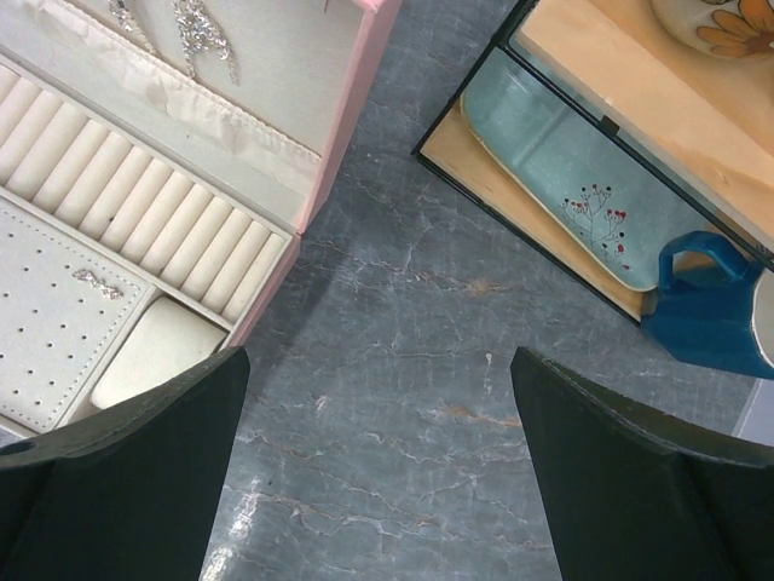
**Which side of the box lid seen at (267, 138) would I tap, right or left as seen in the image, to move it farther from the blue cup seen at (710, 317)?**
right

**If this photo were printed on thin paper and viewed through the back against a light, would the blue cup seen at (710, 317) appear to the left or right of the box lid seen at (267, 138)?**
left

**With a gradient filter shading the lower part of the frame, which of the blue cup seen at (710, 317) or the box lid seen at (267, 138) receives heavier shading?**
the blue cup

